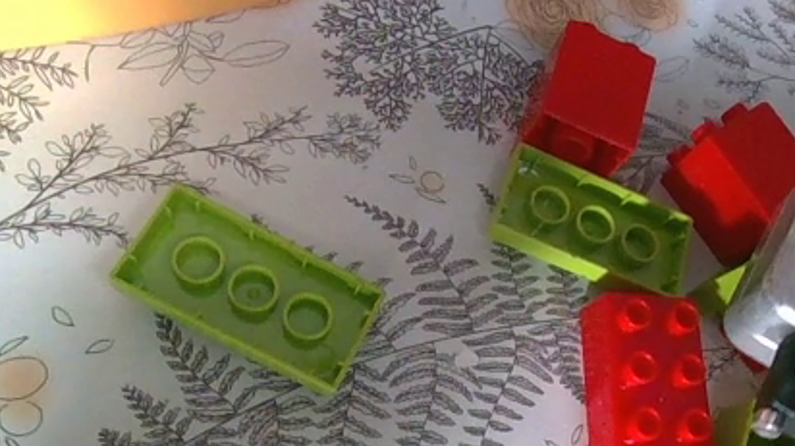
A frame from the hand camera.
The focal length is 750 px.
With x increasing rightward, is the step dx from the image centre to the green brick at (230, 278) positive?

no

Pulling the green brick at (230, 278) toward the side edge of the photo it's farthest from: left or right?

right

